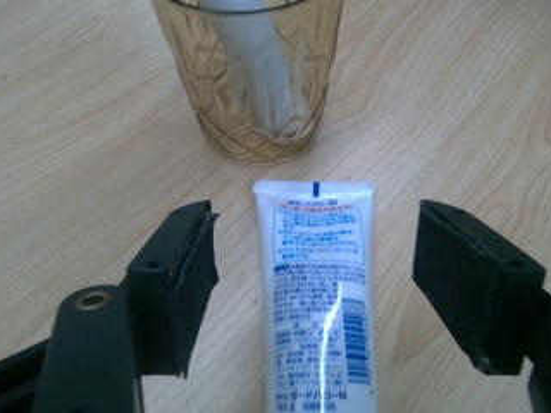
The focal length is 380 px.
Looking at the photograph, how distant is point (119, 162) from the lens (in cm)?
21.1

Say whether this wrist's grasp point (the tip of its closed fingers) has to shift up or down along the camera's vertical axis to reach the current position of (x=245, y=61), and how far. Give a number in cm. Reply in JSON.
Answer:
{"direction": "up", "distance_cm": 6.5}

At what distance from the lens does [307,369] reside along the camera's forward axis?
136 mm

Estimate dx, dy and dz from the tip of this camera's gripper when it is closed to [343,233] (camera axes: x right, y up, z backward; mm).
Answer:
(21, -5, -58)

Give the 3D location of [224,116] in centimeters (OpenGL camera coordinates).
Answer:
(-2.4, 4.3, -17.6)

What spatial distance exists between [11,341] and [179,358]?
5.87 inches

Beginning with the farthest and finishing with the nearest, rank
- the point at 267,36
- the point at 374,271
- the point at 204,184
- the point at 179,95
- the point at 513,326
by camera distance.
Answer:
1. the point at 179,95
2. the point at 204,184
3. the point at 374,271
4. the point at 267,36
5. the point at 513,326

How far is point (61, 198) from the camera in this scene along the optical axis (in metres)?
0.203

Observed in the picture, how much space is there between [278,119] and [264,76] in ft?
0.088

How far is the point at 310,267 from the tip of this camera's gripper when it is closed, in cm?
5.0

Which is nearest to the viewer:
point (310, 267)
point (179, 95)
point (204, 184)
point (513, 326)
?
point (513, 326)

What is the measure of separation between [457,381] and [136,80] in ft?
0.790

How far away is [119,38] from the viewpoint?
25.2 cm

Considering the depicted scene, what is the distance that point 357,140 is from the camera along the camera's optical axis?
0.215m

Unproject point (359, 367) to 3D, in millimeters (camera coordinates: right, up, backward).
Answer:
(31, -60, -138)

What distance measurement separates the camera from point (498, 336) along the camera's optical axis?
0.235 ft

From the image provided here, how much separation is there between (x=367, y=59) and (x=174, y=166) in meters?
0.140

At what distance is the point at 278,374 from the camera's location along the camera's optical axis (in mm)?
140

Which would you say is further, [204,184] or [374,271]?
[204,184]

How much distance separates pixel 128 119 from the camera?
0.733ft

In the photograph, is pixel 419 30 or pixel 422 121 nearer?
pixel 422 121

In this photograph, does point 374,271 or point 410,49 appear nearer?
point 374,271

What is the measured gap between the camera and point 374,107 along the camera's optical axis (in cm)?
22.4

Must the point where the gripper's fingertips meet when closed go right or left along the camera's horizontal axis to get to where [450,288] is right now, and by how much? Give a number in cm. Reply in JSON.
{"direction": "right", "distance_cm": 3.0}

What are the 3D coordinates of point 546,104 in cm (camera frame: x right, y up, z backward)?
(16.3, 6.2, -22.3)

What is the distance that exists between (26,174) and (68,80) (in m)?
0.069

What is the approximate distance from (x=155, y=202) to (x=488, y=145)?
0.619 feet
